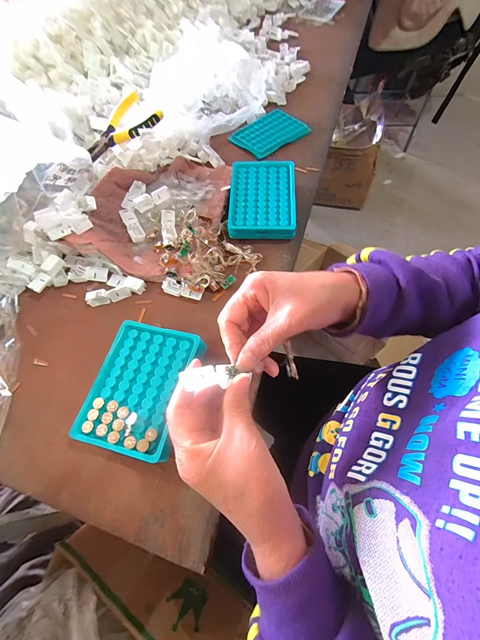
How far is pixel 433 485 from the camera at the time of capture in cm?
18.5

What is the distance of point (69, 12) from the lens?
2.100 ft

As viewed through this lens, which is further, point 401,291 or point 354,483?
point 401,291

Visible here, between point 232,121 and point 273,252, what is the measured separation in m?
0.267

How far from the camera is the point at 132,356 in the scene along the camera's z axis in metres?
0.315

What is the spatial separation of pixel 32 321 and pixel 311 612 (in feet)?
1.403

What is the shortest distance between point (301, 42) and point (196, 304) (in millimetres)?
763

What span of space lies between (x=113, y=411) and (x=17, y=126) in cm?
40.3

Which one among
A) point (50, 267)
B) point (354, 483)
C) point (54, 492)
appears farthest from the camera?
point (50, 267)

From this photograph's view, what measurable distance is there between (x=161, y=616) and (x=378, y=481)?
449 millimetres

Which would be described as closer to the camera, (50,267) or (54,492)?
(54,492)

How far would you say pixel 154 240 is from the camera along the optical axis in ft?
1.375

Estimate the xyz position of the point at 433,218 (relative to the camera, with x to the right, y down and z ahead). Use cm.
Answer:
(101.4, -53.4, 148.5)

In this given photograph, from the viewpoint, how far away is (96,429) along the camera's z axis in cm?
27.8

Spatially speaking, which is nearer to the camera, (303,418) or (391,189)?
(303,418)

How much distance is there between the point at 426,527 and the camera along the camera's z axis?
16.8 centimetres

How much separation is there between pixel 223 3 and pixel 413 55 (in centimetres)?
106.0

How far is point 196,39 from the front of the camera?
616 millimetres

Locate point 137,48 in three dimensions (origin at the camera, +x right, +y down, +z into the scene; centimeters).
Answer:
(-23.6, -62.9, 65.5)

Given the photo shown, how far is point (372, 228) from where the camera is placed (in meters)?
1.350

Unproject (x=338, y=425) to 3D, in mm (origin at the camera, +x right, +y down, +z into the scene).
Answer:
(113, 121, 325)

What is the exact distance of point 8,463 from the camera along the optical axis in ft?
0.999

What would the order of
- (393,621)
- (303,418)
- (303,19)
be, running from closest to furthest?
1. (393,621)
2. (303,418)
3. (303,19)
